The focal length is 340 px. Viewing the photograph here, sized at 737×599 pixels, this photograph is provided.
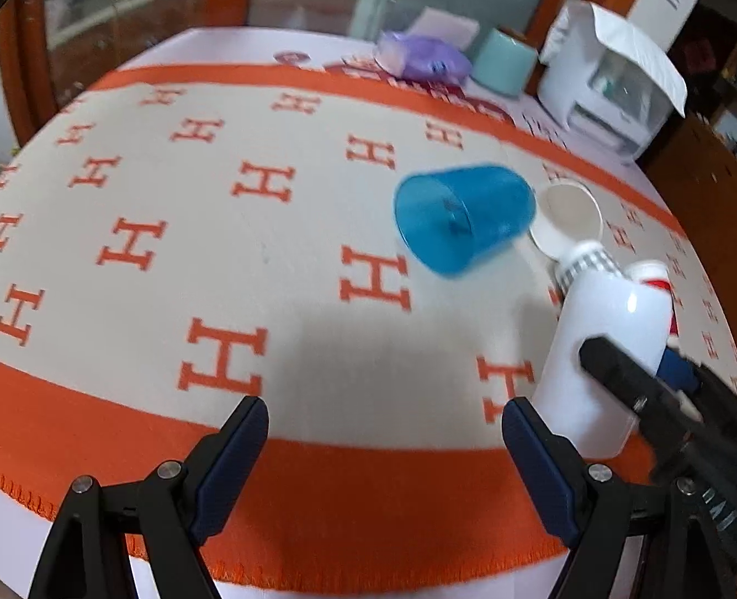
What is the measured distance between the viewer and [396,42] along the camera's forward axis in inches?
16.12

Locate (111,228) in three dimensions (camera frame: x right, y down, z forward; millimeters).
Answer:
(-186, -53, 191)

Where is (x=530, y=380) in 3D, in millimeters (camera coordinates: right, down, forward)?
(108, 53, 204)

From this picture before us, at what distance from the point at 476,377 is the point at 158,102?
424mm

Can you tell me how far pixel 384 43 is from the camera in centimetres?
43.1

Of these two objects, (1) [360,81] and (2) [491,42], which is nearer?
(1) [360,81]

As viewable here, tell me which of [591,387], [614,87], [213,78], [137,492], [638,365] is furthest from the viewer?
[614,87]

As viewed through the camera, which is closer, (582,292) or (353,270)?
(582,292)

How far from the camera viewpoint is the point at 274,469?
143 millimetres

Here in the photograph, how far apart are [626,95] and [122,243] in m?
0.814

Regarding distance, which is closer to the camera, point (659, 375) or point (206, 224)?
point (659, 375)

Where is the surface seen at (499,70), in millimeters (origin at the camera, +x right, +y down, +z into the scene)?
(238, -428, 491)

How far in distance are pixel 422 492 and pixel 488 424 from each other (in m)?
0.057

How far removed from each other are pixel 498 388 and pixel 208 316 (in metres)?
0.178

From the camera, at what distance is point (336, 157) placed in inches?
11.10

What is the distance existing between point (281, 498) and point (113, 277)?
16.7cm

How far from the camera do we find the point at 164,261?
0.618 ft

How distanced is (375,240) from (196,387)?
150 mm

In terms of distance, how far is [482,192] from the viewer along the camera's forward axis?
20.5 centimetres

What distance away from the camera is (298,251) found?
216 mm

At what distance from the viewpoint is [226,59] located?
38.0cm

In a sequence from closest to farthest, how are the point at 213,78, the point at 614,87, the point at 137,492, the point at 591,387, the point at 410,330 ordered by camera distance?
1. the point at 137,492
2. the point at 591,387
3. the point at 410,330
4. the point at 213,78
5. the point at 614,87

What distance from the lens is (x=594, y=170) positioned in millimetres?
456
